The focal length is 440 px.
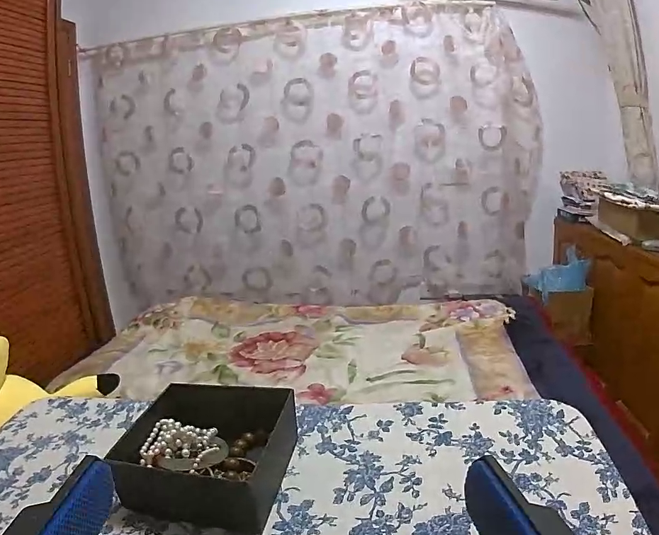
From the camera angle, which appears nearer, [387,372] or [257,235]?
[387,372]

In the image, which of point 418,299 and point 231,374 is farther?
point 418,299

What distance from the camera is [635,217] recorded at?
139.4 centimetres

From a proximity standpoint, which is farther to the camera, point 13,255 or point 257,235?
point 257,235

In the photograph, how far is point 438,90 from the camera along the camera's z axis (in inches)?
79.61

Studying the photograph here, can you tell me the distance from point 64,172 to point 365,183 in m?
1.394

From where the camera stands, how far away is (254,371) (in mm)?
1124

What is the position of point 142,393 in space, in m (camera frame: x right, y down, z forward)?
(-0.466, 0.305, 0.987)

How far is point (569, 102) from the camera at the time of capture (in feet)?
6.485

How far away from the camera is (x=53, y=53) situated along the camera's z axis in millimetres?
1133

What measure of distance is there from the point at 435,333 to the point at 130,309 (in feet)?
6.000

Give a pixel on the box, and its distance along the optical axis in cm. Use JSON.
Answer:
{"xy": [214, 465], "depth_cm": 33.4}

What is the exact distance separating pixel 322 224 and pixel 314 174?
25.9 centimetres

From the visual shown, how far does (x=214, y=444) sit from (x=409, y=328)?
41.78 inches

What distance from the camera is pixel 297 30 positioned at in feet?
6.553

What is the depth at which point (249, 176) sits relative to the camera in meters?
2.179

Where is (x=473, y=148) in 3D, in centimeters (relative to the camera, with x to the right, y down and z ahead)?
(72.3, -61.5, 206.4)

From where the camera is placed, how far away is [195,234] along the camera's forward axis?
2258 millimetres
